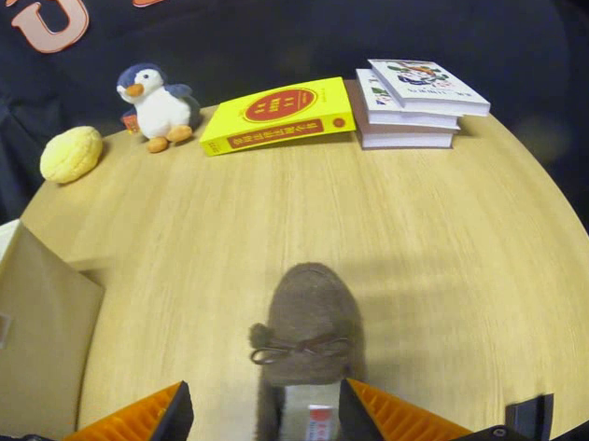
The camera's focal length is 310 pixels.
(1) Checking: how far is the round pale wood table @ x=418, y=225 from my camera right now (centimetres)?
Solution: About 35.8 cm from the camera.
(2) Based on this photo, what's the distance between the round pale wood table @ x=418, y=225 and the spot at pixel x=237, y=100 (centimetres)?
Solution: The distance is about 46.6 cm.
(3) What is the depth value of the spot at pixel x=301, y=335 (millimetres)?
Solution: 219 mm, roughly.
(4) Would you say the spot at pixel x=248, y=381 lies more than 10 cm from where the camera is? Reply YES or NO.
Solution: YES.
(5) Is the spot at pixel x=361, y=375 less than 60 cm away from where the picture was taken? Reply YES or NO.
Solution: YES.
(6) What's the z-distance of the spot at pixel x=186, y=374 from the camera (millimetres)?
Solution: Its depth is about 264 mm.
